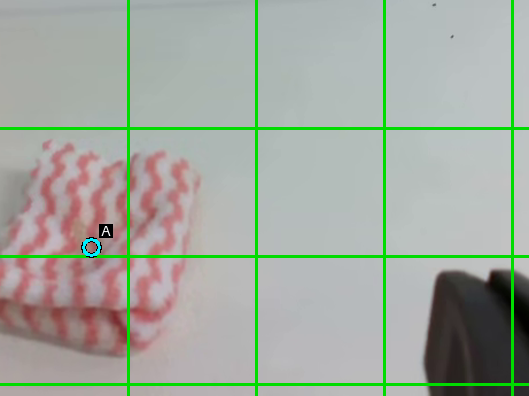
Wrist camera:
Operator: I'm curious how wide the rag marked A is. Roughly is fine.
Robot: Approximately 4 inches.
